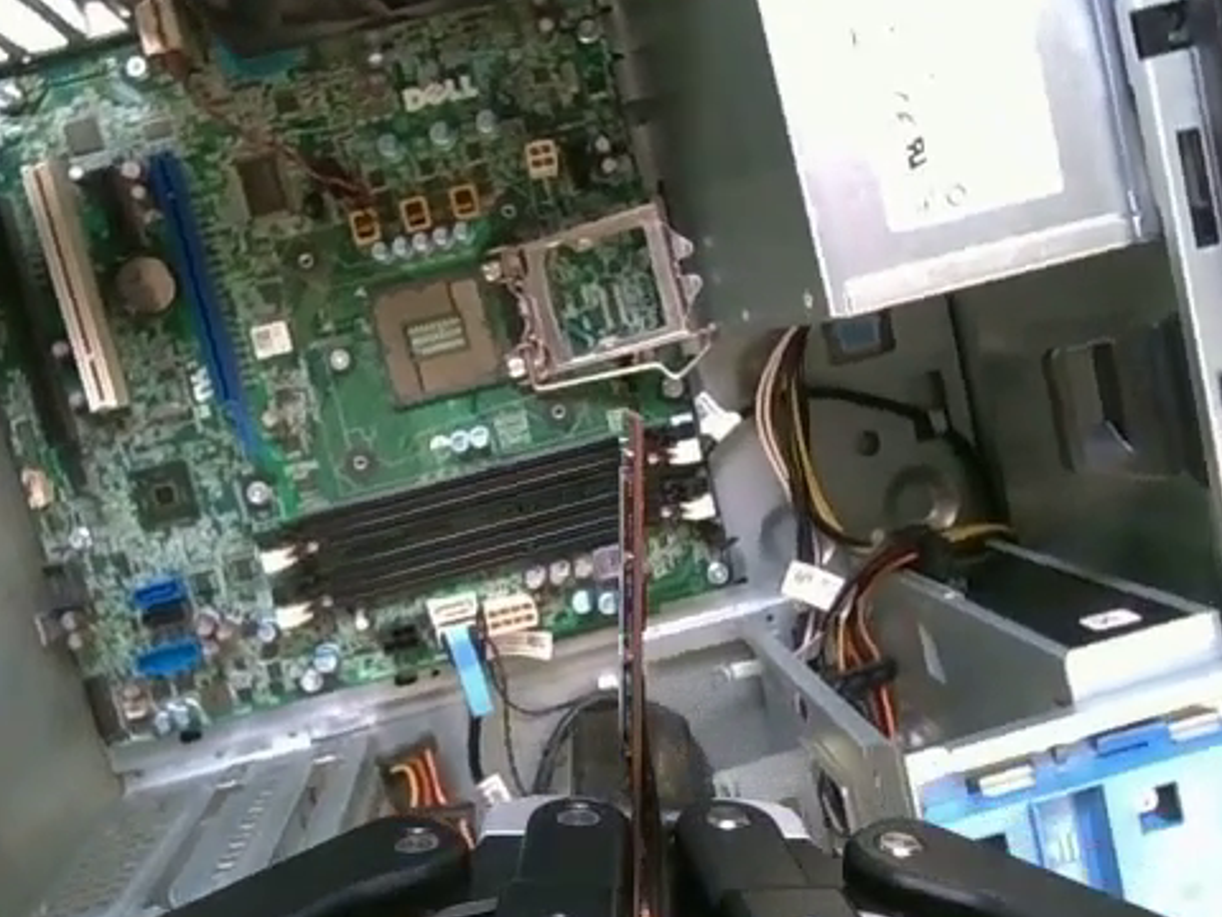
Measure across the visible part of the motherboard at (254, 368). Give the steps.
Physical size ≈ 24.8 cm
Edge pixels: (8, 424), (689, 270)
Apparent size = √((689 - 8)² + (424 - 270)²) = 698 px
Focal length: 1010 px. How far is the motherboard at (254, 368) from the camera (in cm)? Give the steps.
Distance from the camera = focal length · physical size / apparent size = 1010 · 24.8 / 698 = 35.9 cm
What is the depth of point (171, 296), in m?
0.353
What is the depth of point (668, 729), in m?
0.391
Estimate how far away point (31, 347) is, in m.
0.350
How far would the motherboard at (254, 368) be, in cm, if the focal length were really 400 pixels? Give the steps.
Distance from the camera = focal length · physical size / apparent size = 400 · 24.8 / 698 = 14.2 cm
